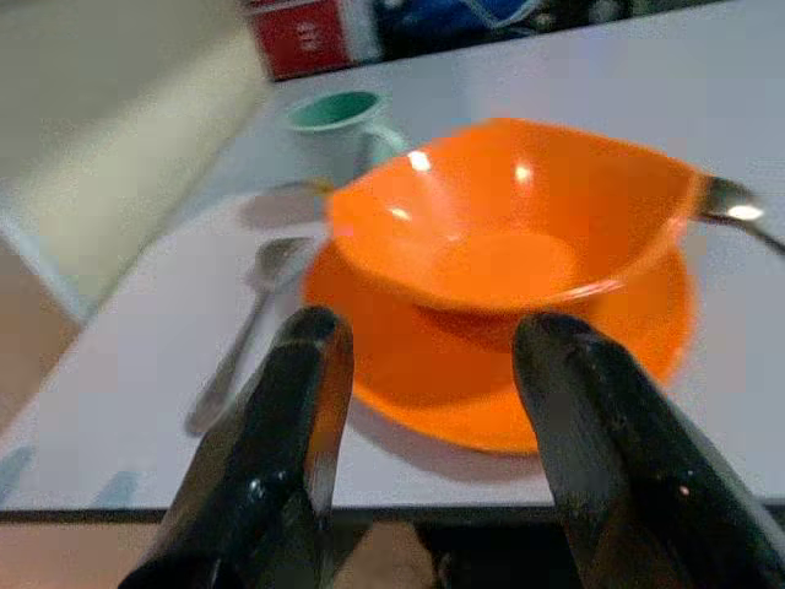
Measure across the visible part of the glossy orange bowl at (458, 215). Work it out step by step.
Actual span ≈ 19.1 cm
Opposite edges: (329, 215), (691, 215)
Span in pixels = 691 - 329 = 362 px
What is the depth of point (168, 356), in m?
0.328
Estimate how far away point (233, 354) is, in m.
0.314
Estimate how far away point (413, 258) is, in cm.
32.0
